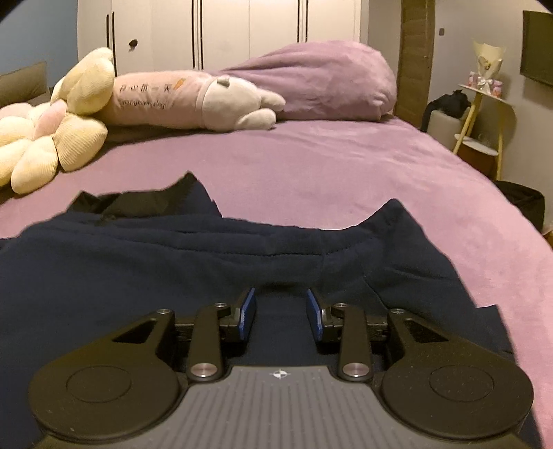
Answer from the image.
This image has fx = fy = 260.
Which is more close to camera, the point at <382, 267> or the point at <473, 159>?
A. the point at <382, 267>
B. the point at <473, 159>
-> A
In this photo, does the point at <433, 40> lie less than 3 feet from the point the shot was taken from?
A. No
B. Yes
-> A
Camera-to-point at <225, 115> range?
A. 0.7 feet
B. 1.1 feet
C. 1.7 feet
D. 2.7 feet
-> C
Which is closest to the camera between the point at <363, 32> and the point at <408, 173>?
A. the point at <363, 32>
B. the point at <408, 173>
-> B
What's the range from the camera to the point at <288, 31>?
A. 3.1 feet
B. 2.0 feet
C. 4.9 feet
D. 1.3 feet
-> C
How much is the distance from the point at <363, 32> to the point at <225, 115>?
A. 3.1 feet
B. 5.9 feet
-> B
